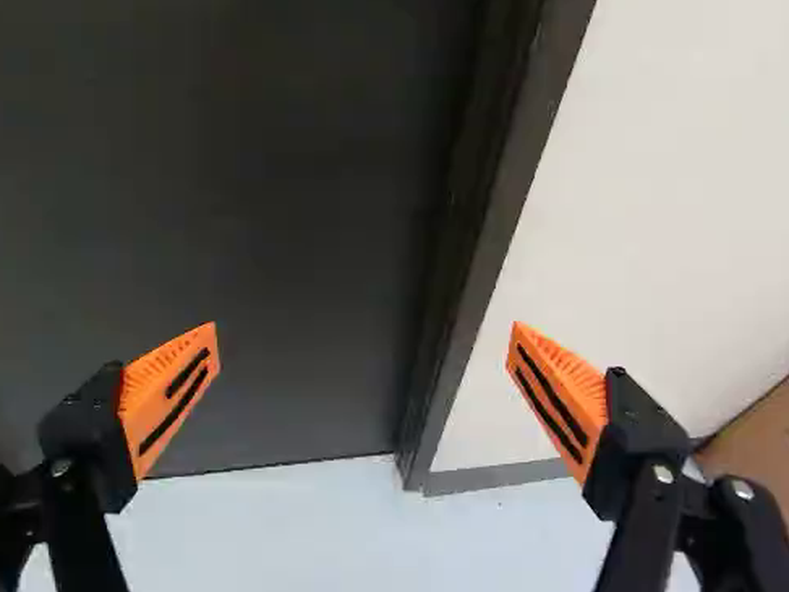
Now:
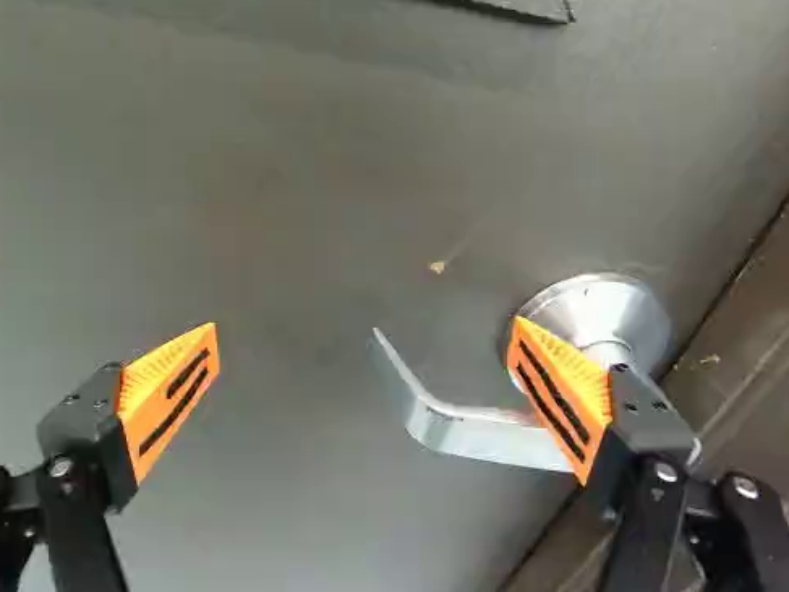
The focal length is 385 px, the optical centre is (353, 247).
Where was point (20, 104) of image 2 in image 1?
out of view
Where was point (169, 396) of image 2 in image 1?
on the gripper
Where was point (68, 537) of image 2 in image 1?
on the gripper
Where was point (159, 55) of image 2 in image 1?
out of view
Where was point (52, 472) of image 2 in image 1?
on the gripper
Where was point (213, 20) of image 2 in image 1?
out of view
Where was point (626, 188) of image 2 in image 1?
out of view
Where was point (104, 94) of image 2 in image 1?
out of view
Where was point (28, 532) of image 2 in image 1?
on the gripper
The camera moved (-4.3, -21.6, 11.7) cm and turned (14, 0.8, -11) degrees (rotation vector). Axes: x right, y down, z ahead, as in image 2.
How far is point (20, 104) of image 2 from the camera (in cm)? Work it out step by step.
In image 1: out of view, so can't triangulate
Depth by eye ≈ 16.7 cm
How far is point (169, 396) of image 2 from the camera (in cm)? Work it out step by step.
In image 1: it moves with the camera, so can't triangulate
Depth by eye ≈ 14.4 cm
